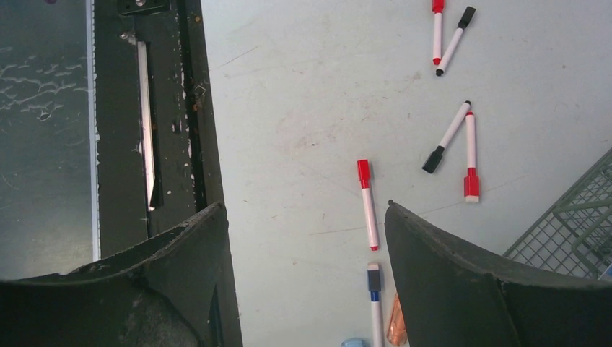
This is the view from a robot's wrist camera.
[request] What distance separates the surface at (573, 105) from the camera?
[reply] 38.3 cm
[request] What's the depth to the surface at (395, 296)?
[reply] 34.3 cm
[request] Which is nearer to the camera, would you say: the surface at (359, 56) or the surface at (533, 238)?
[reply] the surface at (533, 238)
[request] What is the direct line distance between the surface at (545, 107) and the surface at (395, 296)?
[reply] 29.8 cm
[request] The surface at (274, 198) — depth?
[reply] 37.4 cm
